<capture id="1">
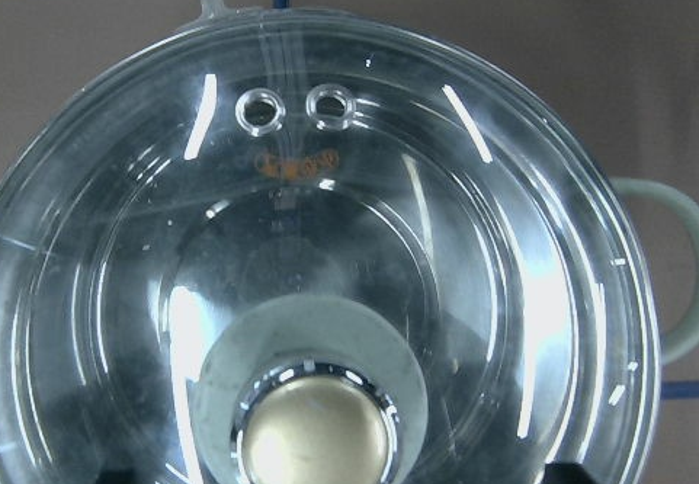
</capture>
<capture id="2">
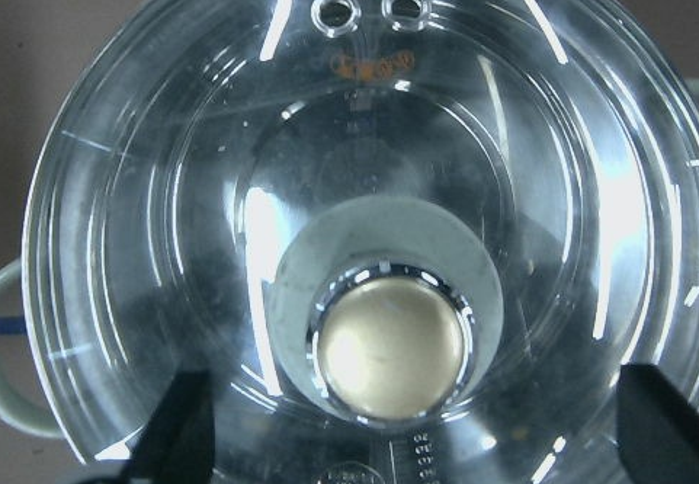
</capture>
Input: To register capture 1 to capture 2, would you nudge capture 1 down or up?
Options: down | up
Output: up
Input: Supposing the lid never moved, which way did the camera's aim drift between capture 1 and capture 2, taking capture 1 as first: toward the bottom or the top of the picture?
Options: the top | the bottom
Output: the bottom
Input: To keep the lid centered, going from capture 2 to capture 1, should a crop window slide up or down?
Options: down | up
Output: down
